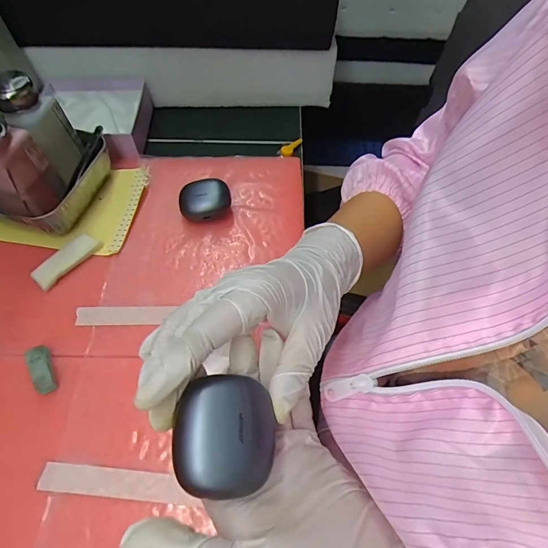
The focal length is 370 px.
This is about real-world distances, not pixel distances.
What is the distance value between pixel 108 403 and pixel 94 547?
0.100 metres

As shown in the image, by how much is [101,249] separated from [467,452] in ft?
1.216

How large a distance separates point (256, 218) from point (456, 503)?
32.9cm

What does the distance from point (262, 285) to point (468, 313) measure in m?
0.108

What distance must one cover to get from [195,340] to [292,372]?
57mm

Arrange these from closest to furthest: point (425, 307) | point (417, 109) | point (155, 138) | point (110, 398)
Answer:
point (425, 307), point (110, 398), point (155, 138), point (417, 109)

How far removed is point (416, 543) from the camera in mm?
153

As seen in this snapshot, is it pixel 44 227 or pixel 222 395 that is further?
pixel 44 227

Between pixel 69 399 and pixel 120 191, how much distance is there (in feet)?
0.778

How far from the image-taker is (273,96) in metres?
0.530

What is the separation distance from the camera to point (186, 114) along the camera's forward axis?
21.40 inches

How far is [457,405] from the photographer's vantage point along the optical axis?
0.178 meters

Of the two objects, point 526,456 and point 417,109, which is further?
point 417,109

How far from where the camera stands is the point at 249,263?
1.309ft

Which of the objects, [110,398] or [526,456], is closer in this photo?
[526,456]

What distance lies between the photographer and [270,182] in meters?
0.463

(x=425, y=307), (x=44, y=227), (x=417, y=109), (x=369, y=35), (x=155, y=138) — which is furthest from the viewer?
(x=417, y=109)

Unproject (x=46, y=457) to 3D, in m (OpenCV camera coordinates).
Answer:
(-0.180, 0.146, 0.295)

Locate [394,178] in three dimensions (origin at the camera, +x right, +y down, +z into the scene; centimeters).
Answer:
(10.3, -8.2, 31.9)

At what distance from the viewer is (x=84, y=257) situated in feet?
1.280

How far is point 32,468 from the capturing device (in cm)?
29.1

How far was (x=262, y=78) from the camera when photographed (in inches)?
19.82

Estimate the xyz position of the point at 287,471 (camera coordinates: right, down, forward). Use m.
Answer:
(0.007, 0.107, 0.201)
